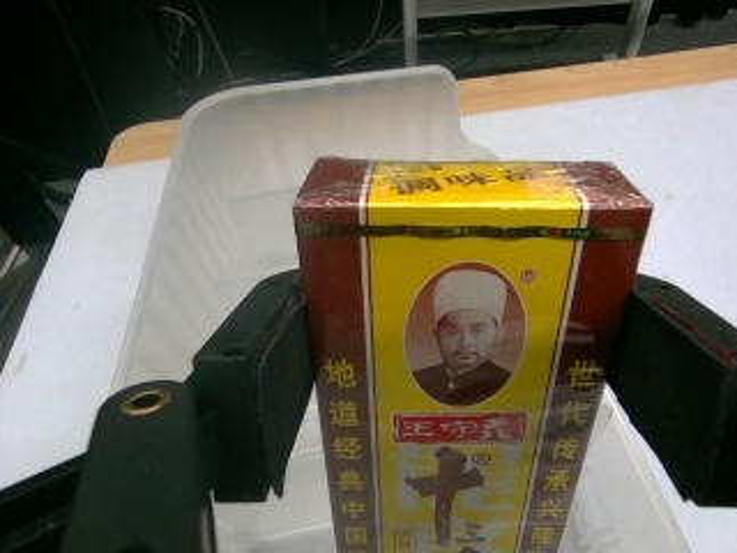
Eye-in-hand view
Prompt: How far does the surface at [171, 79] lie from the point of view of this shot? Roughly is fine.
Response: 131cm

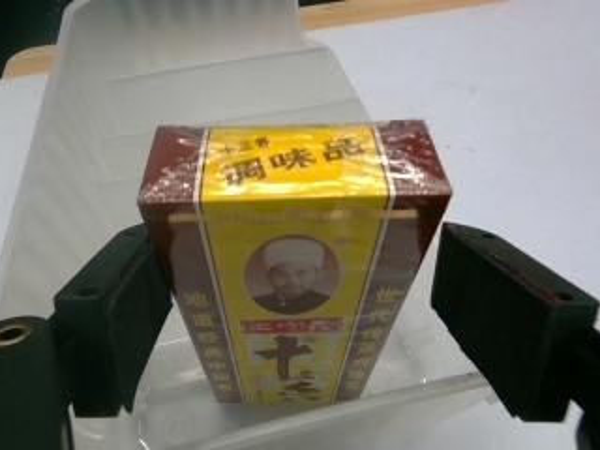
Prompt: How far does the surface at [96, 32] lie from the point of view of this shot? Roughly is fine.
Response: 21cm

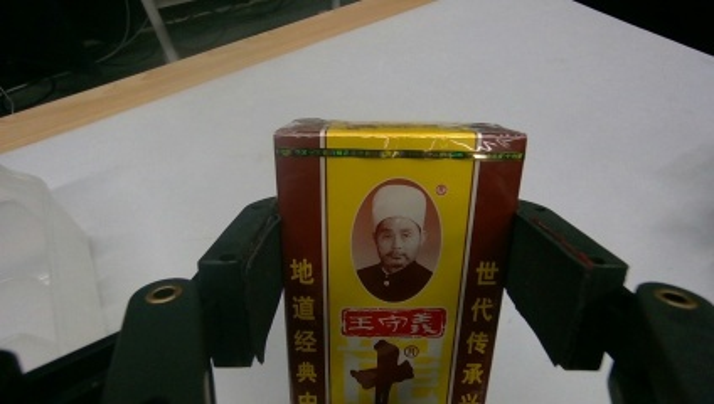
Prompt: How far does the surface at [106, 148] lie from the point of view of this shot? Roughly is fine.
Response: 29cm

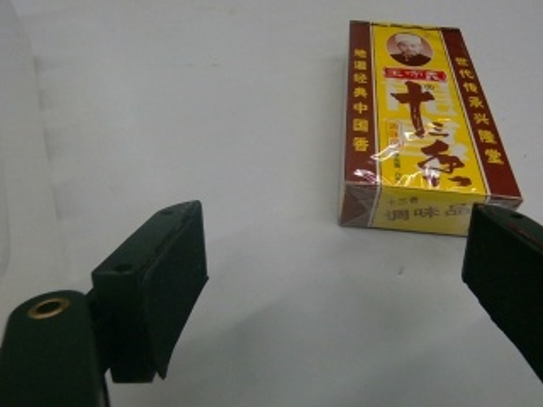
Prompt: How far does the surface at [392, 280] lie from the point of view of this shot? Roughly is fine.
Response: 12cm

